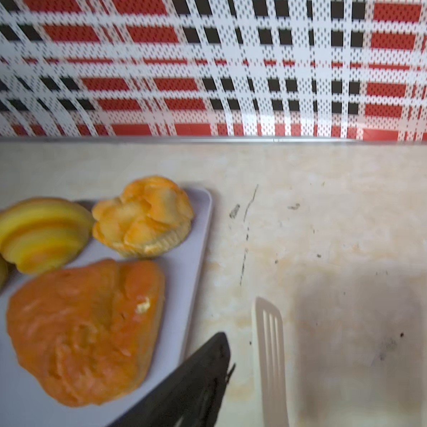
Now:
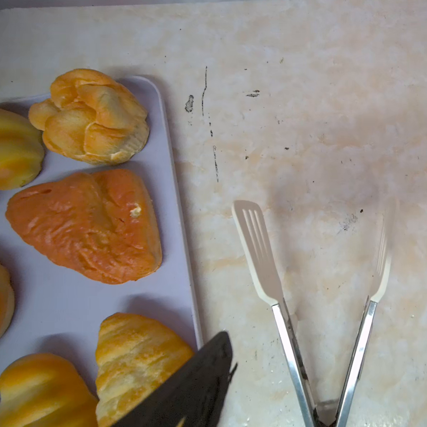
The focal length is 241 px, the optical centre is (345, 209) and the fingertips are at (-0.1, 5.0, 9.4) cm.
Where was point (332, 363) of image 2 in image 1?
out of view
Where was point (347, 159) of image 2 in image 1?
[383, 271]
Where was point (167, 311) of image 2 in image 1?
out of view
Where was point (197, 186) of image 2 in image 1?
[217, 288]
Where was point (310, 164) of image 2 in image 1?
[342, 273]
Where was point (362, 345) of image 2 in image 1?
out of view
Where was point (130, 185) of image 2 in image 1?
[149, 278]
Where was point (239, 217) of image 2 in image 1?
[258, 320]
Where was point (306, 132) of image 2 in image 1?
[340, 242]
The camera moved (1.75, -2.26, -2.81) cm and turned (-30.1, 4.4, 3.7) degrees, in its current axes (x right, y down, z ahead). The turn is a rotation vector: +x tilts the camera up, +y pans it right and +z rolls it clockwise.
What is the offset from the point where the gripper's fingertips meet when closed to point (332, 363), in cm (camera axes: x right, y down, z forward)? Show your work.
In image 1: out of view, so can't triangulate
Depth ≈ 23.8 cm
Right of the camera ≈ -1.3 cm
Down from the camera ≈ 14.2 cm
Offset = (right, down, depth) - fingertips = (-1.3, 14.2, 23.8) - (-0.1, 5.0, 9.4) = (-1.2, 9.2, 14.4) cm
Between the fingers? no
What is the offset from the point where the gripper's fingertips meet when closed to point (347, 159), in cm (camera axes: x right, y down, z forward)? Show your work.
In image 1: (383, 271)
Lens distortion: small, but non-square pixels can throw off triangulation
Depth ≈ 28.5 cm
Right of the camera ≈ 0.3 cm
Down from the camera ≈ -5.6 cm
Offset = (right, down, depth) - fingertips = (0.3, -5.6, 28.5) - (-0.1, 5.0, 9.4) = (0.4, -10.6, 19.1) cm
Between the fingers? no
